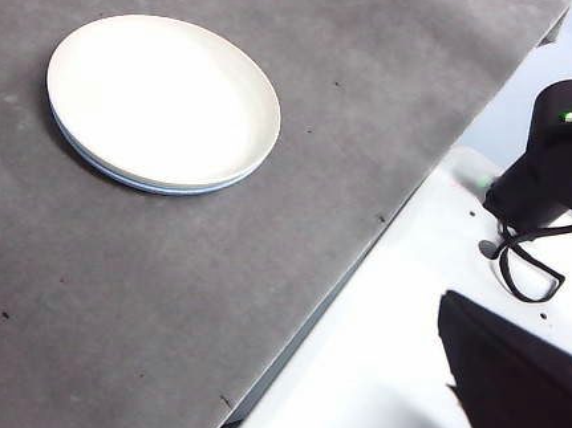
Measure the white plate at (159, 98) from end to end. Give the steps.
Real size ≈ 20.2 cm
Opposite edges: (49, 64), (274, 139)
Apparent size = √((274 - 49)² + (139 - 64)²) = 237 px
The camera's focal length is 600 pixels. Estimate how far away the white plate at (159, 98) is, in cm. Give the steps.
Depth = focal length × real size / apparent size = 600 × 20.2 / 237 = 51.1 cm
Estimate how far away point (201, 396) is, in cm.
40.7
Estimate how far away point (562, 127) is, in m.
0.480
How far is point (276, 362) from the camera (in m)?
0.439
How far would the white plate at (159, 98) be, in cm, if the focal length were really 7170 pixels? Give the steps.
Depth = focal length × real size / apparent size = 7170 × 20.2 / 237 = 611.1 cm
